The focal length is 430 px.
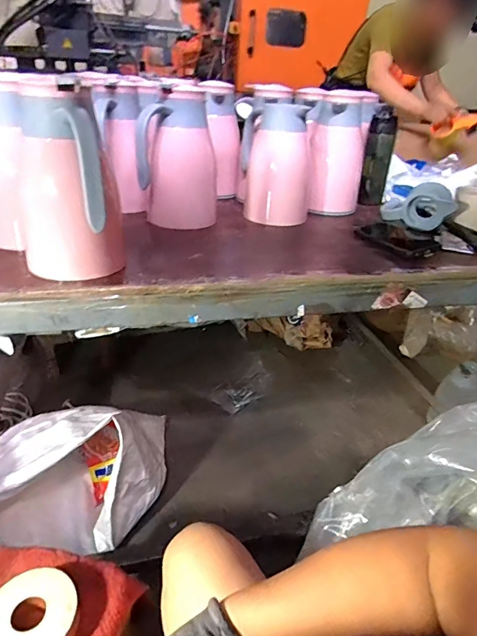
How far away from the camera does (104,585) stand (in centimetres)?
53.3

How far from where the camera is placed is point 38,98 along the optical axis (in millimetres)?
520

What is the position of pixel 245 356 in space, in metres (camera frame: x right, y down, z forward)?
(0.027, 0.144, 1.576)

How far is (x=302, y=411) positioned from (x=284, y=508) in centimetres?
42.3

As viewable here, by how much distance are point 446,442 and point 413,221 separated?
0.474m

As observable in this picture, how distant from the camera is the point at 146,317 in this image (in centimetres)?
60.2

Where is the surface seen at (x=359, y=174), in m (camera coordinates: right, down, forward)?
(0.289, -0.342, 1.014)

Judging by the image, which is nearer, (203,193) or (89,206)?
(89,206)

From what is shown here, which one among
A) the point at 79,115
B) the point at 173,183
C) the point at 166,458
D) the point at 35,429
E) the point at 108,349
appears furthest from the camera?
the point at 108,349

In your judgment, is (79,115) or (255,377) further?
(255,377)

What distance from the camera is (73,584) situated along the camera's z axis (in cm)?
50.3

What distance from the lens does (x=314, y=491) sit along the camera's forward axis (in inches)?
44.32

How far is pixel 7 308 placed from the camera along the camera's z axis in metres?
0.557

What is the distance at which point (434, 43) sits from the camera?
1802 mm

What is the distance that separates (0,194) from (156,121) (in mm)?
298

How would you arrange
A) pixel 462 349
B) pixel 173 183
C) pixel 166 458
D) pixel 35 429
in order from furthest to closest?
1. pixel 462 349
2. pixel 166 458
3. pixel 35 429
4. pixel 173 183

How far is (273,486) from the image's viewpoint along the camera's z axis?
1.119m

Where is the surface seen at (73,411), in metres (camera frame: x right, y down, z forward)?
(-0.375, 0.212, 0.970)

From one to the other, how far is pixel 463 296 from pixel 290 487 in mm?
676

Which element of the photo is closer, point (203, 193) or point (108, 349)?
point (203, 193)

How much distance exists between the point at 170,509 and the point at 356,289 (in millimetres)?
761

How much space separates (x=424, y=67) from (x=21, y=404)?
213.4 centimetres

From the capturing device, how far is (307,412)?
4.787 feet
